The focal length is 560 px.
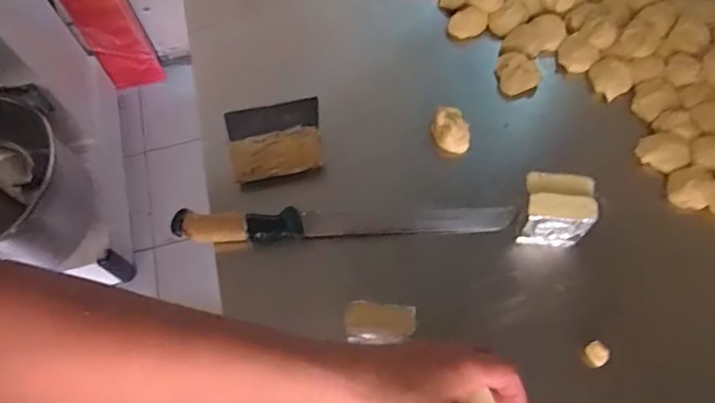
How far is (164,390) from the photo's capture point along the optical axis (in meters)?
0.336

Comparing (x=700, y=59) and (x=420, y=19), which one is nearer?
(x=700, y=59)

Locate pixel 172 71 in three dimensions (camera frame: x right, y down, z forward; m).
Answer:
(-0.566, -0.398, 1.700)

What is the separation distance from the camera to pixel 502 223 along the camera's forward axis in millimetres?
561

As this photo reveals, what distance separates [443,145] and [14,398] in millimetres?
432

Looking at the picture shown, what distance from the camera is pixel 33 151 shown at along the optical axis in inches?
52.32

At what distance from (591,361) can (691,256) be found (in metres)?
0.153

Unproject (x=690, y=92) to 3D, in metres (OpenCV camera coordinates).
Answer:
(0.353, -0.115, 0.589)

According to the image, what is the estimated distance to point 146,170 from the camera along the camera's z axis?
1.599 metres

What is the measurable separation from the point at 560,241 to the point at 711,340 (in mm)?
157

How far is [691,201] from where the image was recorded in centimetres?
55.2

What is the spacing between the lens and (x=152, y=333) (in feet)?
1.109

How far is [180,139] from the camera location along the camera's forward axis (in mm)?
1622

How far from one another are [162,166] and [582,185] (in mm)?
1326

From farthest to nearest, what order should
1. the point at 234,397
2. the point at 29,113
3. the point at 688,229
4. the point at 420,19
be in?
1. the point at 29,113
2. the point at 420,19
3. the point at 688,229
4. the point at 234,397

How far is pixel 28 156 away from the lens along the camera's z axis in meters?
1.327

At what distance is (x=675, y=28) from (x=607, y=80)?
93mm

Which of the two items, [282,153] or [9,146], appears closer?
[282,153]

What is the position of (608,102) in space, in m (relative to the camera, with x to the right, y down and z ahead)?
(0.276, -0.109, 0.612)

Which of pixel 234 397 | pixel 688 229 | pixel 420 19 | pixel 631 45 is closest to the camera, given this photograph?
pixel 234 397

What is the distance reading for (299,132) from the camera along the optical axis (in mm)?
601
